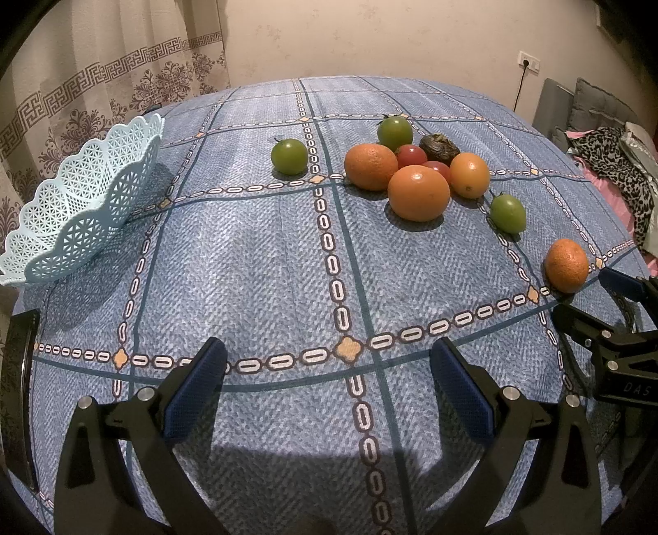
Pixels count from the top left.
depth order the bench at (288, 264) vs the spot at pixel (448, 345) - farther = The bench at (288, 264)
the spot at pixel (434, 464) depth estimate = 0.079 metres
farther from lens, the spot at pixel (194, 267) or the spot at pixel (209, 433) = The spot at pixel (194, 267)
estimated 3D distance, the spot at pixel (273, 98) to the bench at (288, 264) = 0.311 metres
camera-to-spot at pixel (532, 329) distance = 0.112 metres
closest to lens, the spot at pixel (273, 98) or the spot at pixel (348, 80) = The spot at pixel (273, 98)
